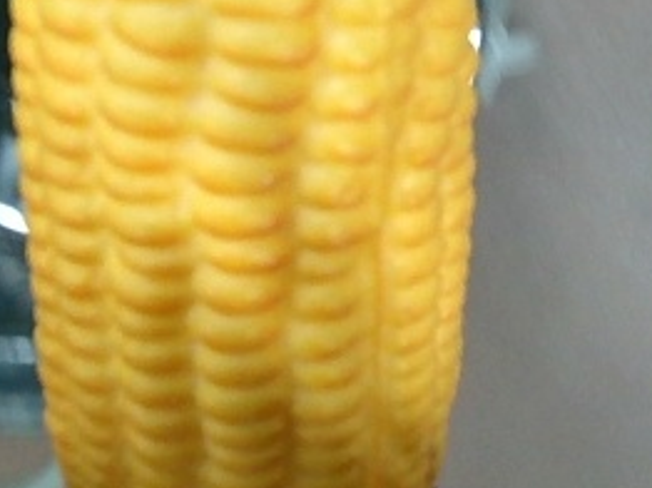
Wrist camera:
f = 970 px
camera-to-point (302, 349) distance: 97 mm
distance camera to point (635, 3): 346 mm
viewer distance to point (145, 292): 93 mm
